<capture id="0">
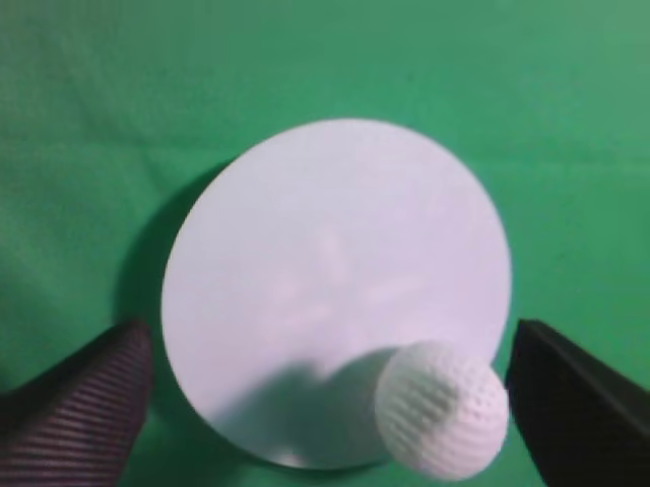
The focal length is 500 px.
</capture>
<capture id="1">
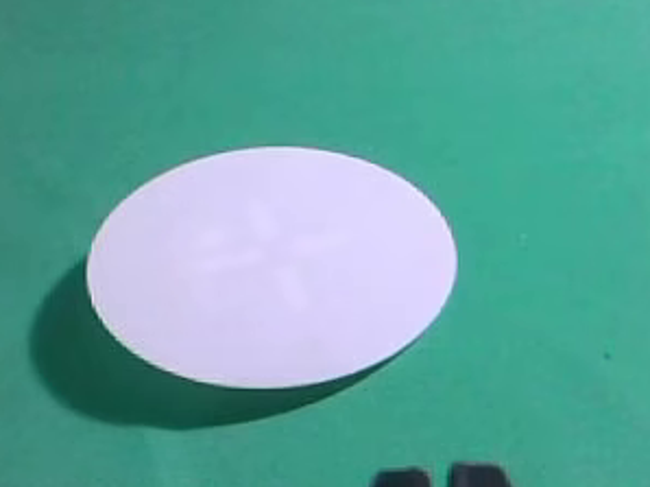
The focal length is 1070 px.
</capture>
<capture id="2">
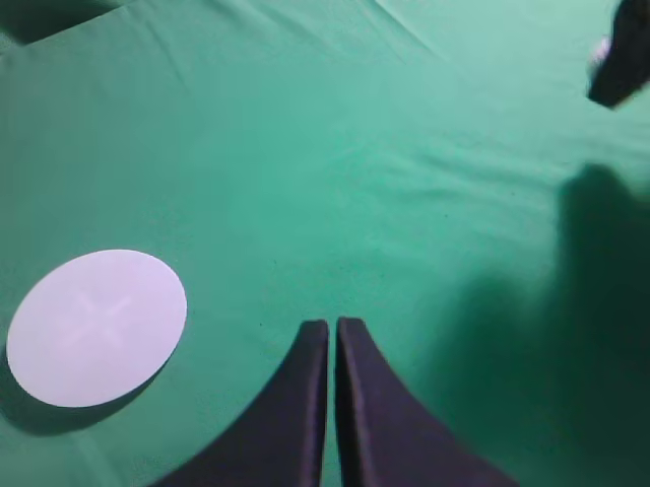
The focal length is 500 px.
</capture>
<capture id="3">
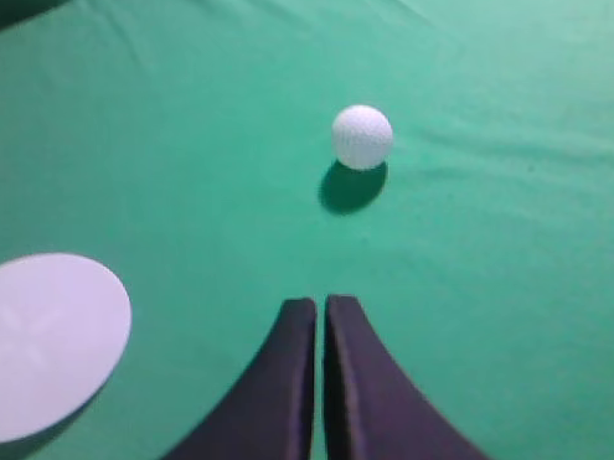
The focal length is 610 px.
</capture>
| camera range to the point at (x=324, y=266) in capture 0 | 0.166 m |
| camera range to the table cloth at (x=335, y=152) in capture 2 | 0.424 m |
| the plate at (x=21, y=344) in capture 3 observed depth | 0.349 m |
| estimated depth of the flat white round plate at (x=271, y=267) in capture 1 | 0.349 m |
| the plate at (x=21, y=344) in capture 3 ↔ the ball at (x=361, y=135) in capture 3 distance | 0.227 m |
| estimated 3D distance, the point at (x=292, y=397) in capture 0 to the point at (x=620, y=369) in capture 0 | 0.115 m |
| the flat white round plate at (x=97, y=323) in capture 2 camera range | 0.349 m |
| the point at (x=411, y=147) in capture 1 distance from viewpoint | 0.405 m |
